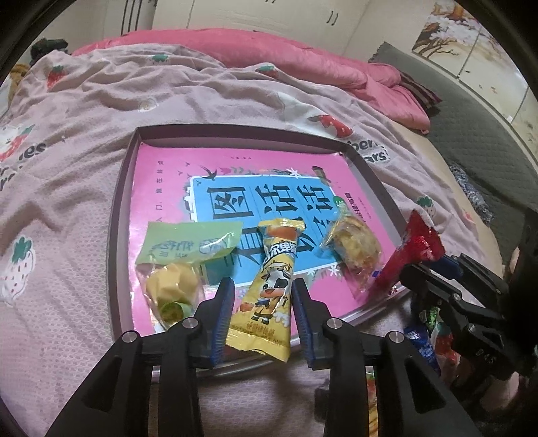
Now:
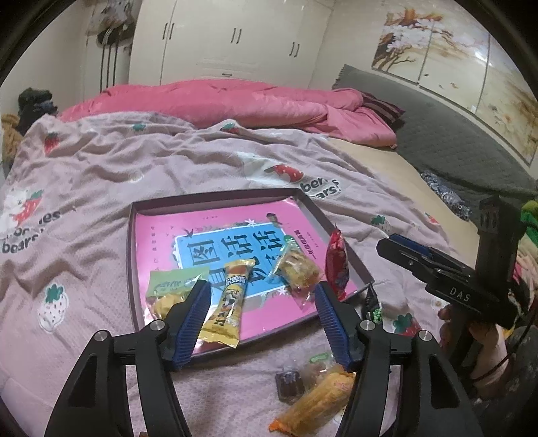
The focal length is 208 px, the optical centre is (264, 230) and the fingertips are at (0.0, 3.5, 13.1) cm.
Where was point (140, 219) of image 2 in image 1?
[144, 150]
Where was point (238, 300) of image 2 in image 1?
[289, 283]
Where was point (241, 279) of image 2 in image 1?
[292, 248]
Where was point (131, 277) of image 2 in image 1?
[117, 230]
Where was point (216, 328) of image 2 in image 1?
[254, 326]
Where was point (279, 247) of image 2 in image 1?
[329, 209]
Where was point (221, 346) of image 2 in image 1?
[261, 357]
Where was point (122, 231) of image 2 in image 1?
[117, 165]
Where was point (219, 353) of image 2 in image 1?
[255, 368]
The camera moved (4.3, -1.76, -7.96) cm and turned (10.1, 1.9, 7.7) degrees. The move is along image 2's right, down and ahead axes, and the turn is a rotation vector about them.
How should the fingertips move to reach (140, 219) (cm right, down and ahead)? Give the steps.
In image 1: (144, 150)
Lens distortion: too large to triangulate
Estimated depth ~ 26.9 cm
Right of the camera ~ -18.5 cm
Down from the camera ~ -1.7 cm
From the fingertips = (right, down, depth) - fingertips = (-18.5, -1.7, 26.9) - (0.0, 3.5, 13.1) = (-18.5, -5.2, 13.8) cm
Is that point where the fingertips would close? no
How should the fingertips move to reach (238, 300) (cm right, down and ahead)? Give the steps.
In image 1: (289, 283)
Lens distortion: small
Without the rotation = (289, 283) rotated by (-10.1, -1.9, -7.7) degrees = (293, 320)
Parallax in x = 293 - 238 = 55 px
Pixels from centre = 293 - 264 = 29 px
Depth = (focal length * move right - pixels from centre * move ahead) / parallax = (208 * 4.3 - 29 * (-7.96)) / 55 = (894.4 - (-230.84)) / 55 = 1125.24 / 55 = 20.5 cm
Right of the camera ~ -2.7 cm
Down from the camera ~ 7.2 cm
From the fingertips = (right, down, depth) - fingertips = (-2.7, 7.2, 20.5) - (0.0, 3.5, 13.1) = (-2.7, 3.7, 7.4) cm
Is that point where the fingertips would close? no
